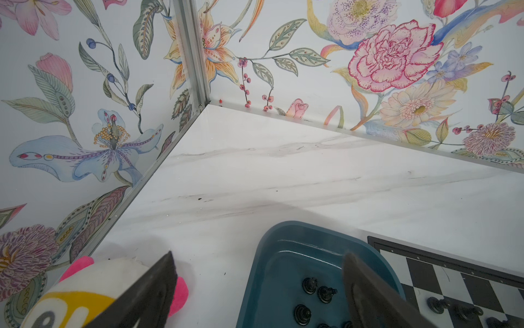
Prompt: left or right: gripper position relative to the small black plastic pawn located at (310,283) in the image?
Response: Left

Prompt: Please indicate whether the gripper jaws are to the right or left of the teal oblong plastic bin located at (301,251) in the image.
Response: Left

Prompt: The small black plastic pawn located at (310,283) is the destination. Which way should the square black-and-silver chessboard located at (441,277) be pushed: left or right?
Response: Left

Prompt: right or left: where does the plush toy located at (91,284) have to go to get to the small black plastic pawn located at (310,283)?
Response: Right

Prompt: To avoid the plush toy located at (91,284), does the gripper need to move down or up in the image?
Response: Up

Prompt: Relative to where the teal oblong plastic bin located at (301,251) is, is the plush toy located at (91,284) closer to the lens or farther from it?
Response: Closer

